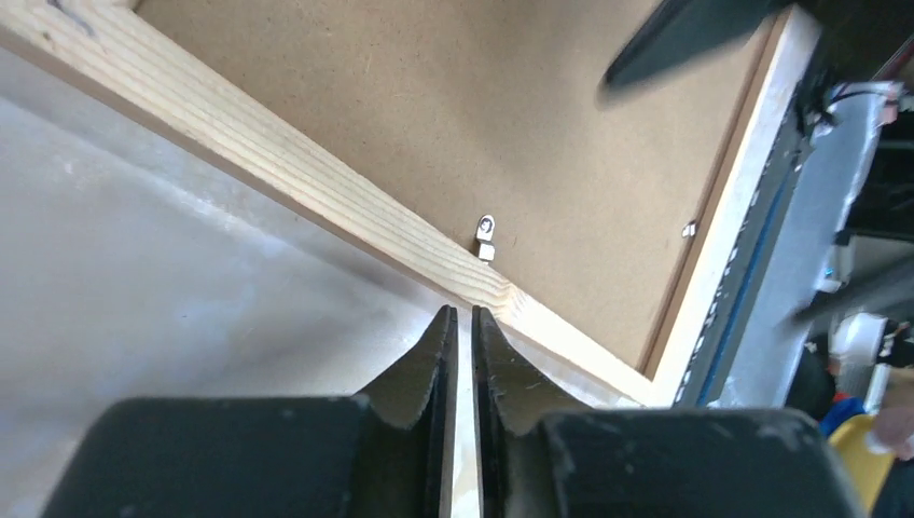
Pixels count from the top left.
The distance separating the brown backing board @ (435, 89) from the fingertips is 3 inches.
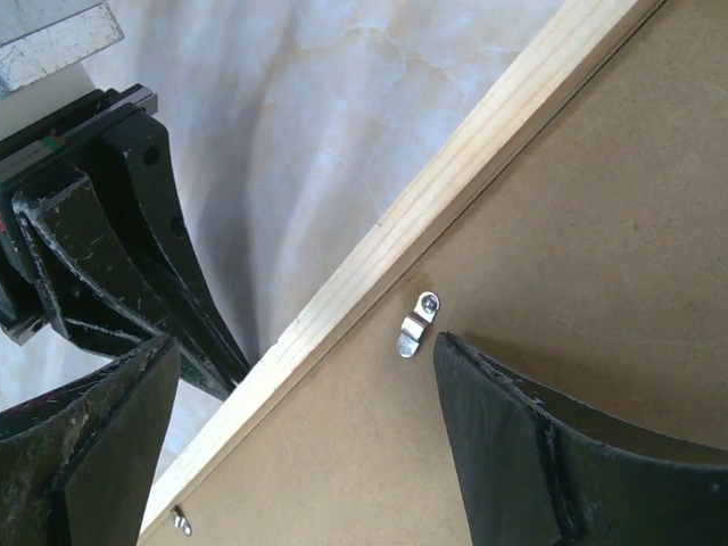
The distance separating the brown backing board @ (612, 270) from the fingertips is 3 inches.
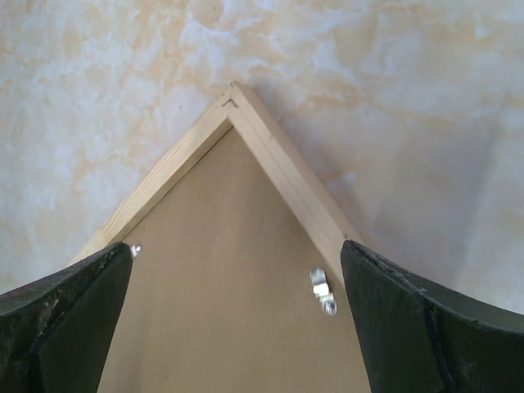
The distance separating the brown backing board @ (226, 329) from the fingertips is 4 inches.
